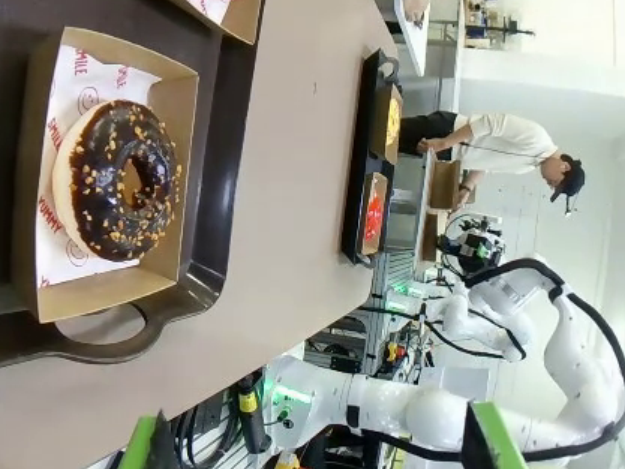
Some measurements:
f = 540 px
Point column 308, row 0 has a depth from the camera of 0.65 meters.
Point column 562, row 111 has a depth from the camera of 4.35 meters.
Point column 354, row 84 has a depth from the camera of 0.91 meters.
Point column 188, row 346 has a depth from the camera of 0.47 meters.
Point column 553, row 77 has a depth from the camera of 4.22 meters.
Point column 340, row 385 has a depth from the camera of 1.11 meters.
